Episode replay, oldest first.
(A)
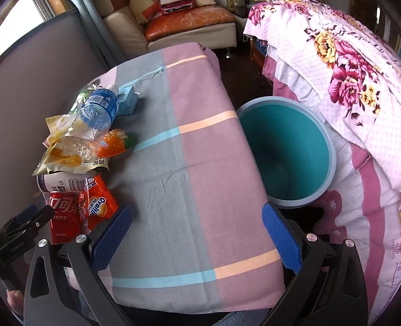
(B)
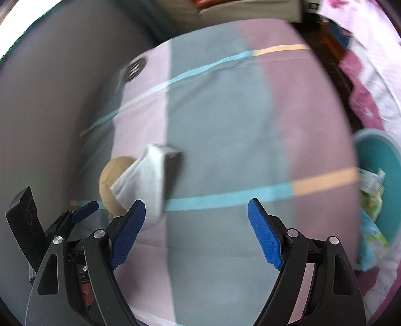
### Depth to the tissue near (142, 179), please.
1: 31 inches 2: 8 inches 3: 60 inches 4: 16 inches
2

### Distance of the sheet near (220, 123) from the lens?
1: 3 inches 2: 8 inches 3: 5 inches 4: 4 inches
2

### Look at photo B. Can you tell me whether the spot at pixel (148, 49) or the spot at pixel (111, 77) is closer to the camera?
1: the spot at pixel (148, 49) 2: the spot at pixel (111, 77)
2

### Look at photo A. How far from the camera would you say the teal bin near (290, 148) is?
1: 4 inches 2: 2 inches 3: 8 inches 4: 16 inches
4

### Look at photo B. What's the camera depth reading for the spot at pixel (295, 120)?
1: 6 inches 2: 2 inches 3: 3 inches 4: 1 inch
1

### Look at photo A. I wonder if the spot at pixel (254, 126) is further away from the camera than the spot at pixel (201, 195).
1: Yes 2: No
1

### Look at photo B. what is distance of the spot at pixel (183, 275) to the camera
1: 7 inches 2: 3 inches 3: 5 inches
1

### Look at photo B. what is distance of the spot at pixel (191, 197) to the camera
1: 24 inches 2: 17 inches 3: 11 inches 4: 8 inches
4

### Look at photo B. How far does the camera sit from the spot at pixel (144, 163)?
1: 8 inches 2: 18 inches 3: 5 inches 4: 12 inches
1

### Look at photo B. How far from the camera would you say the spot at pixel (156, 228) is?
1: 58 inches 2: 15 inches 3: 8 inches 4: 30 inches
3

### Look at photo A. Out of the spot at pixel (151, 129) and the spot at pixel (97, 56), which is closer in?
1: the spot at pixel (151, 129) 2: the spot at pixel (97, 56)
1

